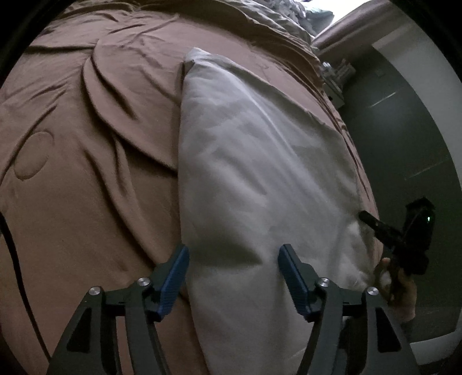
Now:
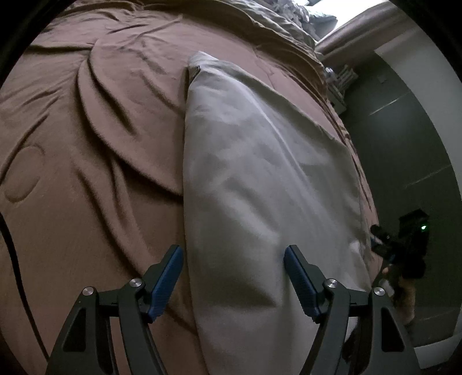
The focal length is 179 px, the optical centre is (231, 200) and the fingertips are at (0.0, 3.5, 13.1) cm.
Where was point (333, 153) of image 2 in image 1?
[325, 137]
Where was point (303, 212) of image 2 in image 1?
[295, 187]
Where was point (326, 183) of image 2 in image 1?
[316, 163]
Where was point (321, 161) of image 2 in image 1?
[312, 144]
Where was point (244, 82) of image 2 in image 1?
[234, 73]
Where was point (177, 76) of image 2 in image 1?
[174, 70]
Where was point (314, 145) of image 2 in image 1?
[304, 128]
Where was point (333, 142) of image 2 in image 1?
[323, 127]
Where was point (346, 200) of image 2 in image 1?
[341, 181]
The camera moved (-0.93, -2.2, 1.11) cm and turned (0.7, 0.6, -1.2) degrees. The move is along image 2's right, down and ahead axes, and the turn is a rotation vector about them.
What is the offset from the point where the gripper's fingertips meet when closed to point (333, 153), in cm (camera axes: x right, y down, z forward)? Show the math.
Match in image 1: (325, 137)
Lens distortion: too large to triangulate
Depth by eye ≈ 21.9 cm
Right of the camera ≈ 14.6 cm
Down from the camera ≈ -6.8 cm
Offset = (right, down, depth) − fingertips = (14.6, -6.8, 21.9) − (0.0, 3.5, 13.1) = (14.6, -10.3, 8.8) cm
If I closed now, would that point be between the fingertips? no
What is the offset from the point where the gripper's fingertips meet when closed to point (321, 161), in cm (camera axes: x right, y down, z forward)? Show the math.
Match in image 1: (312, 144)
Lens distortion: too large to triangulate
Depth by eye ≈ 20.7 cm
Right of the camera ≈ 11.7 cm
Down from the camera ≈ -5.0 cm
Offset = (right, down, depth) − fingertips = (11.7, -5.0, 20.7) − (0.0, 3.5, 13.1) = (11.7, -8.5, 7.6) cm
If I closed now, would that point be between the fingertips? no
